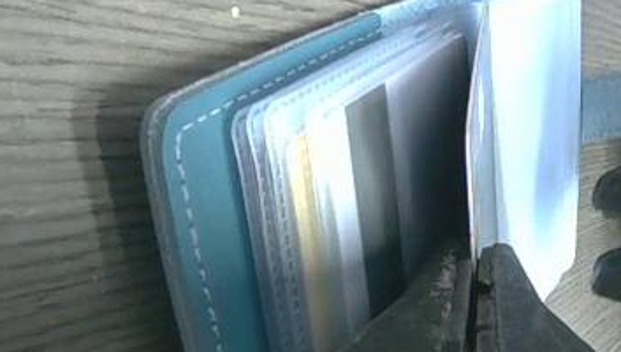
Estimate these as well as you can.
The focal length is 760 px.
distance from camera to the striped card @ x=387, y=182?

Roughly 12.5 cm

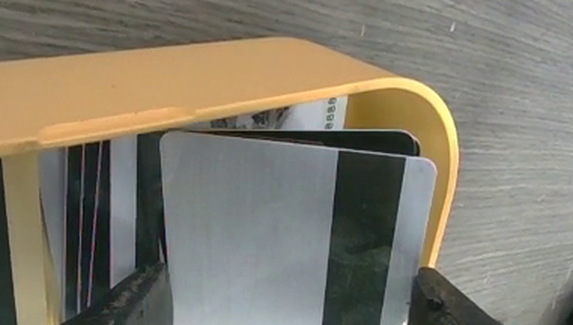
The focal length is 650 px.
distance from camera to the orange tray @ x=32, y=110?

Roughly 10.0 cm

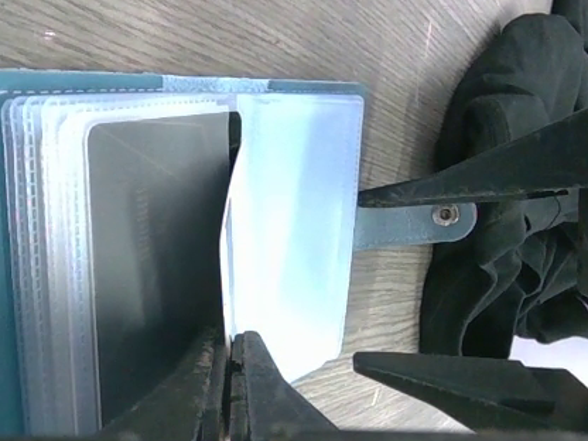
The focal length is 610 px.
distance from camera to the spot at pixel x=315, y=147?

Roughly 18.8 cm

